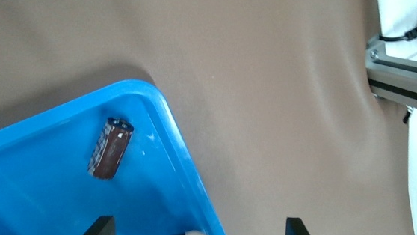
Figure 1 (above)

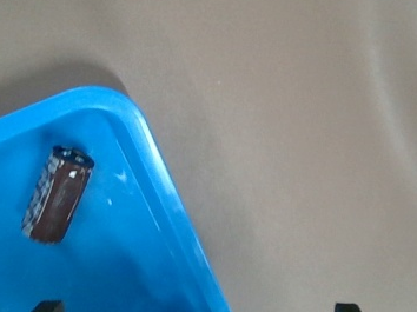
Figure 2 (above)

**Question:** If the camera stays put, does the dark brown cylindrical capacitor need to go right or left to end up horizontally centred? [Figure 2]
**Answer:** Right

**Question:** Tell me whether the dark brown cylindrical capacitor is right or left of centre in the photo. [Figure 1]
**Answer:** Left

